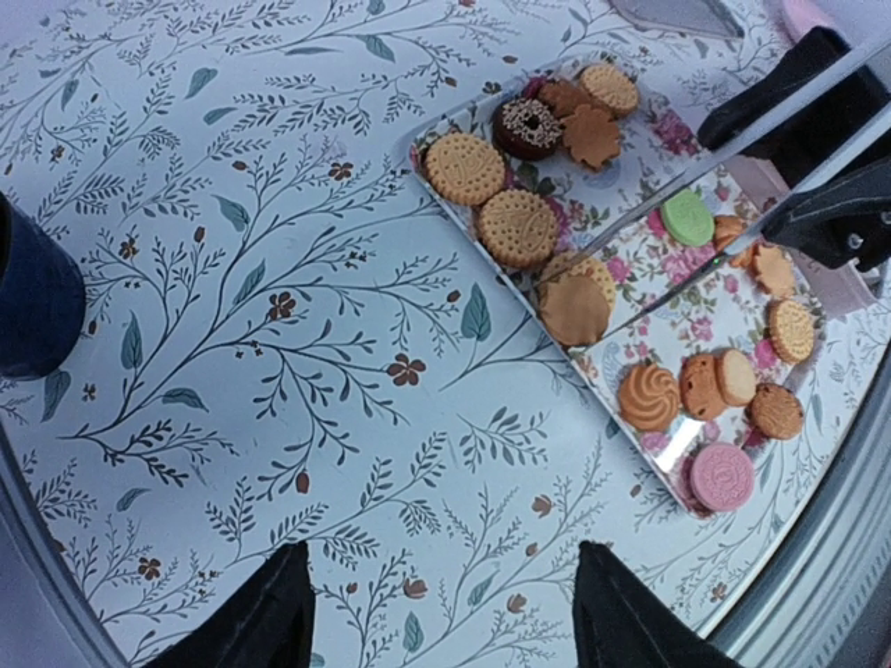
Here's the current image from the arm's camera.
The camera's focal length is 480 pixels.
### Which direction, left or right, do you sweep the blue cup at (x=28, y=292) to get it closer to the gripper, as the camera sees it?
right

### To open up the sideways distance to the blue cup at (x=28, y=292), should the arm shift left or right as seen by the wrist camera?
right

